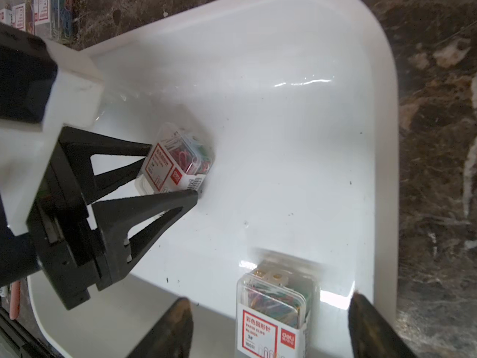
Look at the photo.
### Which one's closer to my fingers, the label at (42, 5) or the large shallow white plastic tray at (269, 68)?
The large shallow white plastic tray.

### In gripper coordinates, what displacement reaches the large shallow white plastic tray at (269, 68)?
0.002 m to the left, 0.069 m up and 0.126 m forward.

